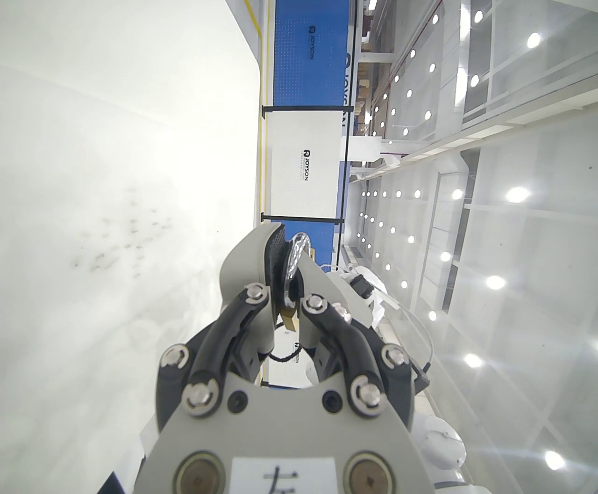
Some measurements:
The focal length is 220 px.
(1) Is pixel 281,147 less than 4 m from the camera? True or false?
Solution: True.
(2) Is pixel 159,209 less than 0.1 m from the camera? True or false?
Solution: False.
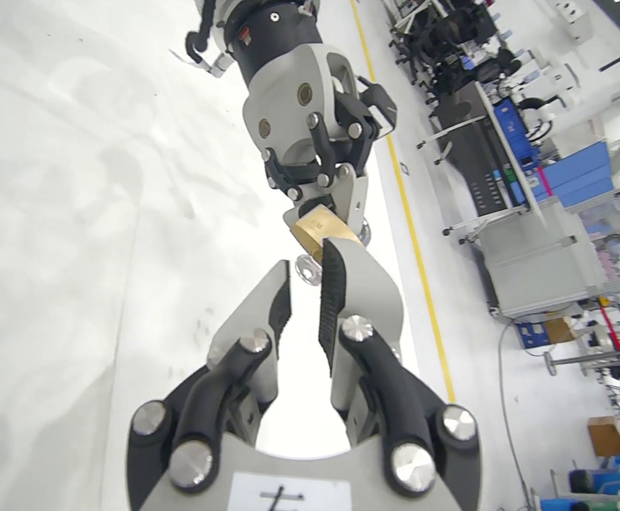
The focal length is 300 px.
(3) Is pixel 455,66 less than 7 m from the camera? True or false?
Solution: True.
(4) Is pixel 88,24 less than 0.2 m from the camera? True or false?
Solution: False.
